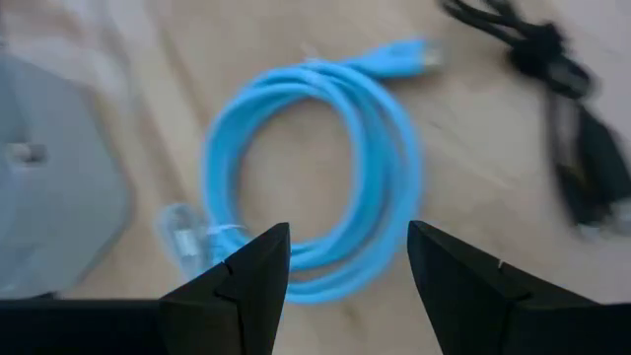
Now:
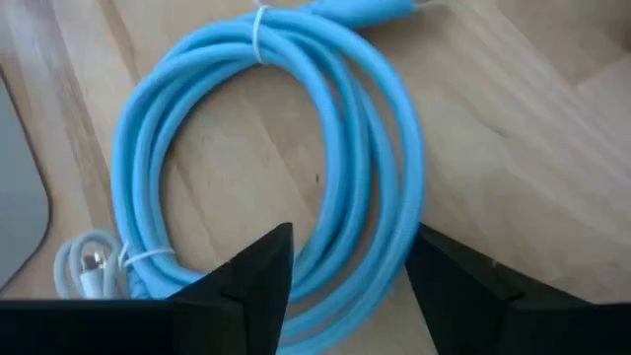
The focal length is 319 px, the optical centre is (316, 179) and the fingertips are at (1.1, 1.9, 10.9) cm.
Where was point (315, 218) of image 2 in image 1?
[344, 207]
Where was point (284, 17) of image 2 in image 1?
[329, 68]
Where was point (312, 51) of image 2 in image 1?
[349, 92]
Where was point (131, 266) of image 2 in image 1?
[212, 235]
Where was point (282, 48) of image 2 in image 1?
[326, 90]
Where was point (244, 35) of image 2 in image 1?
[298, 77]
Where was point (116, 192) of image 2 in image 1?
[203, 183]
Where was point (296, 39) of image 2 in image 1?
[337, 83]
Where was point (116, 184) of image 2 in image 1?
[200, 177]
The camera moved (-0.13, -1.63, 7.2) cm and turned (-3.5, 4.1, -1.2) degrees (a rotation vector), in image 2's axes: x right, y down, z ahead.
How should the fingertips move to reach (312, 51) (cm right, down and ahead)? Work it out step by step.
Match in image 1: (349, 92)
Lens distortion: small
Corrected for the turn = (349, 92) rotated by (3.5, -4.1, 1.2) degrees = (328, 72)
Parallax in y = 72 − 51 = 21 px
Pixels from centre = 72 − 179 = -107 px
Depth = (focal length × move down − pixels from centre × move ahead) ÷ parallax = (319 × (-1.63) − (-107) × 7.2) ÷ 21 = (-519.97 − (-770.4)) ÷ 21 = 250.43 ÷ 21 = 11.9 cm
Right of the camera = (x − centre x) × depth ÷ focal length = (312 − 316) × 11.9 ÷ 319 = -0.1 cm
Down from the camera = (y − centre y) × depth ÷ focal length = (51 − 179) × 11.9 ÷ 319 = -4.8 cm
Offset = (right, down, depth) − fingertips = (-0.1, -4.8, 11.9) − (1.1, 1.9, 10.9) = (-1.2, -6.7, 1.0) cm
Between the fingers? no
